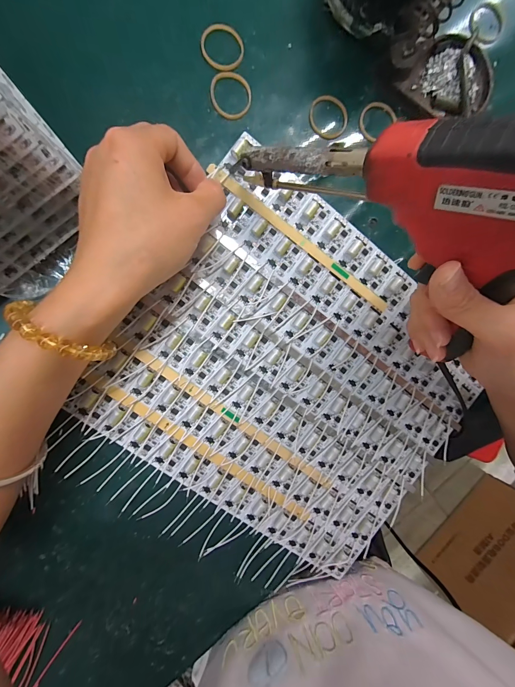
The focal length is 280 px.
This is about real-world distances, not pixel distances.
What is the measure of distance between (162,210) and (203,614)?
31.2 cm

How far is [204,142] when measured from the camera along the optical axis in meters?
0.202

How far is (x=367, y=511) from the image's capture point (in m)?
0.242

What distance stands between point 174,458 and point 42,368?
4.74 inches

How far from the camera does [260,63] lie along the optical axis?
0.672 feet

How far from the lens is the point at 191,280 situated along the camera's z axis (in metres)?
0.206

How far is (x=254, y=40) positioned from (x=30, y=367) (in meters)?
0.266

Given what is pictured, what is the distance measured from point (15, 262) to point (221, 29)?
0.218m

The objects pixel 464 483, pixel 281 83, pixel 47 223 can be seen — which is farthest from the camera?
pixel 464 483

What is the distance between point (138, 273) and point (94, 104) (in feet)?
0.478

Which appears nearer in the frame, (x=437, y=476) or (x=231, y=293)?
(x=231, y=293)

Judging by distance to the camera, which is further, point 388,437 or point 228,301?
point 388,437

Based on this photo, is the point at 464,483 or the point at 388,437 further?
the point at 464,483

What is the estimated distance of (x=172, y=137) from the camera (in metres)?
0.162

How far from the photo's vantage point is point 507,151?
3.85 inches

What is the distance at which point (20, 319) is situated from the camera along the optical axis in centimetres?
12.9

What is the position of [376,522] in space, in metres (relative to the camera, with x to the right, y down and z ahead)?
(0.105, 0.157, 0.244)

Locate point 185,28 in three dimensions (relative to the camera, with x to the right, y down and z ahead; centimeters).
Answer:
(-5.1, -22.2, 19.6)

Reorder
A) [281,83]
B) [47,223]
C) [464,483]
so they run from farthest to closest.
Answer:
[464,483], [281,83], [47,223]

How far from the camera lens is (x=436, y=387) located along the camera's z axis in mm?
240

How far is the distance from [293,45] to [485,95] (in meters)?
0.161

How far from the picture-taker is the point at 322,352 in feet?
0.740

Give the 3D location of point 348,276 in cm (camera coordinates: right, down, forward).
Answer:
(7.2, -5.4, 22.1)
